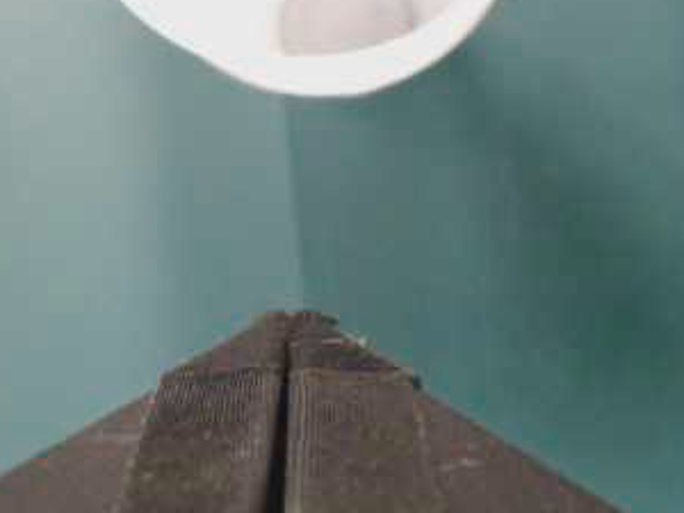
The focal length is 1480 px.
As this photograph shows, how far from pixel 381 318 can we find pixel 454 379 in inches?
0.72

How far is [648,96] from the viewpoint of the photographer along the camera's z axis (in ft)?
0.951

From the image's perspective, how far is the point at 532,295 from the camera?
0.282m

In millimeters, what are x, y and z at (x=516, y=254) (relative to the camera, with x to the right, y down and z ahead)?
(33, 0, 284)

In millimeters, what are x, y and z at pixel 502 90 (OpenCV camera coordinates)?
(31, -32, 291)

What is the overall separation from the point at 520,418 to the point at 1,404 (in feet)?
0.325

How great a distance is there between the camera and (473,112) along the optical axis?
290mm

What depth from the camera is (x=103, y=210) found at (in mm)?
289

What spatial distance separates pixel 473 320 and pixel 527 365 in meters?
0.013

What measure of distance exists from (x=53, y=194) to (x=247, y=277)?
42 millimetres

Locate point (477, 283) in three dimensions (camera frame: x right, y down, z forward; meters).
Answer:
(0.026, 0.005, 0.283)

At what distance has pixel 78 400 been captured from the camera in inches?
11.08

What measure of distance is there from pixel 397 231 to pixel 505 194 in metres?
0.022

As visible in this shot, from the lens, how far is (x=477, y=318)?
28.2cm

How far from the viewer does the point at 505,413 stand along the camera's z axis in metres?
0.278

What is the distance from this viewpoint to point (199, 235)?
287 millimetres

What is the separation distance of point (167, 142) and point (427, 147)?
0.051 metres

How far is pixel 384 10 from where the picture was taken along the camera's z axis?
295 mm
